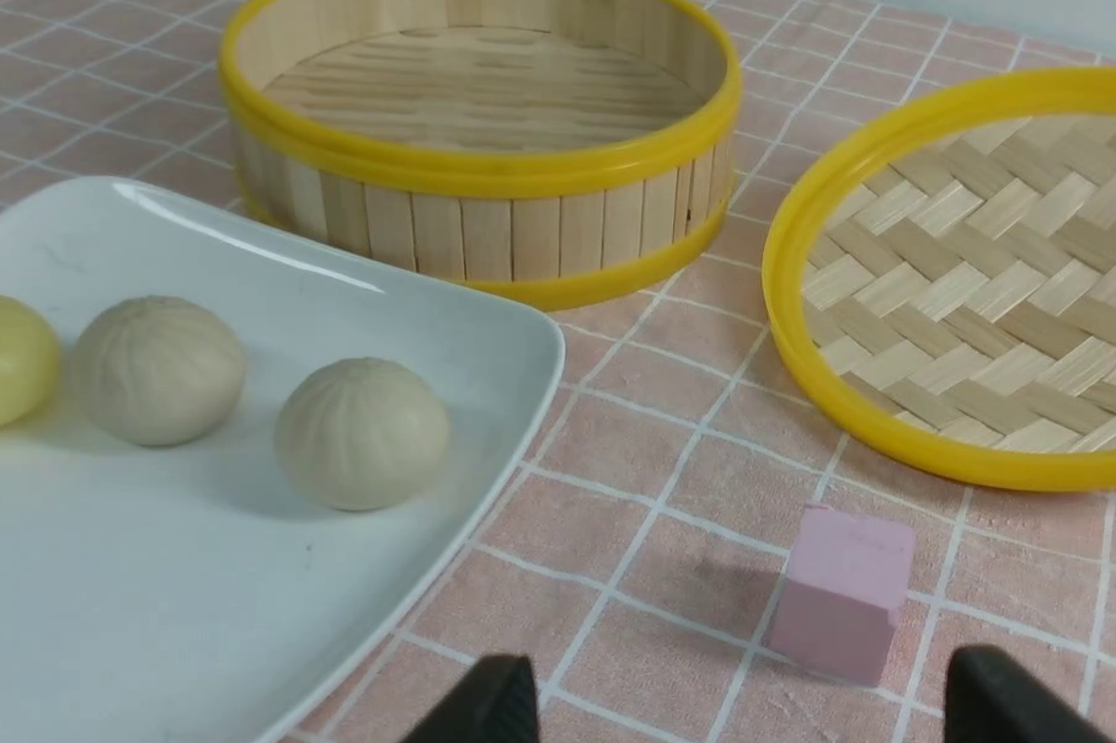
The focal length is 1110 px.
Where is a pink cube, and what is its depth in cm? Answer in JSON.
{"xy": [840, 591], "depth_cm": 31.1}
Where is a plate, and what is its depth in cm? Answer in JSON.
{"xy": [67, 672], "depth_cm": 30.7}
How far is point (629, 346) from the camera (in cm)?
44.6
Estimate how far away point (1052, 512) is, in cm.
39.5
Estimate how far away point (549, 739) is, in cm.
30.7
